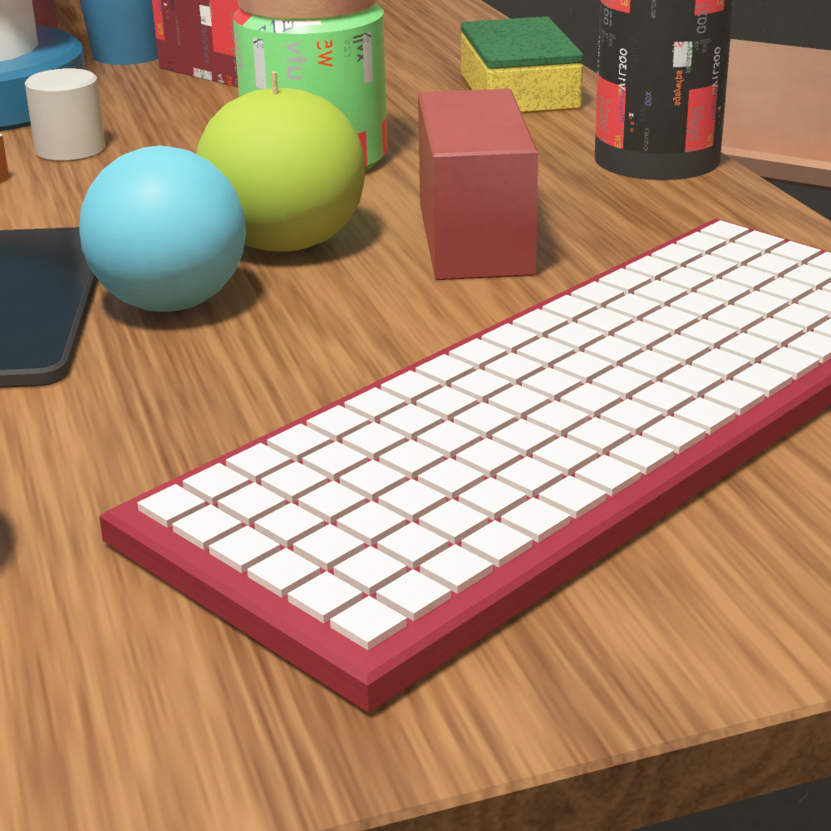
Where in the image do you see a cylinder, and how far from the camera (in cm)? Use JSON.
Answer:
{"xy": [65, 115], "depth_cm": 84.2}

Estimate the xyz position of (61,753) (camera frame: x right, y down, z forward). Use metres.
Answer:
(-0.099, 0.095, 0.422)

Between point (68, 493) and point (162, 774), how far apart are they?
0.16m

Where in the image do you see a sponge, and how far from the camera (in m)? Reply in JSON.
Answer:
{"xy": [523, 62], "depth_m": 0.899}

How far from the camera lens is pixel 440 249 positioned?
69.2 centimetres

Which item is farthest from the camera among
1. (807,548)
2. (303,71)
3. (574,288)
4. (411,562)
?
(303,71)

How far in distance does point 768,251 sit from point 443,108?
170 mm

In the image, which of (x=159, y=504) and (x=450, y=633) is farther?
(x=159, y=504)

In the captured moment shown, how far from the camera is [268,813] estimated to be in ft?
1.31

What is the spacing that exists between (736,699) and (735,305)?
239mm

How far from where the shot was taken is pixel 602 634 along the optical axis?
0.46 m

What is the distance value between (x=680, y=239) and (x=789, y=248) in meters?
0.05

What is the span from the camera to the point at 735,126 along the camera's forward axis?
1649mm

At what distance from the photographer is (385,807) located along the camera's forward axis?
40.1cm

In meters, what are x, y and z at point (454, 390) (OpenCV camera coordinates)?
(0.015, -0.009, 0.569)

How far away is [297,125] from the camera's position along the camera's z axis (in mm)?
691

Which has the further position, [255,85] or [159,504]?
[255,85]

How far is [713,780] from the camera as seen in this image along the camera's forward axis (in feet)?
1.42

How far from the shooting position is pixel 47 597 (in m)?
0.49
